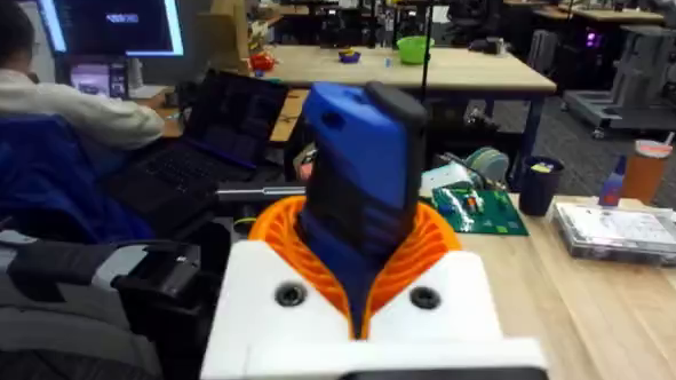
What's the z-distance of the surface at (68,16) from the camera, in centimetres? Approximately 175.8 centimetres
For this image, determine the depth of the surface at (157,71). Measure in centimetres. Approximately 206.6 centimetres
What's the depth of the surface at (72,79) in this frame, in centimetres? Approximately 178.5 centimetres
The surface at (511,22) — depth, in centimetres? Approximately 504.9 centimetres
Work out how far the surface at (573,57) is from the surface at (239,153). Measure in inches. Approximately 179.0 inches
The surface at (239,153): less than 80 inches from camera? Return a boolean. True
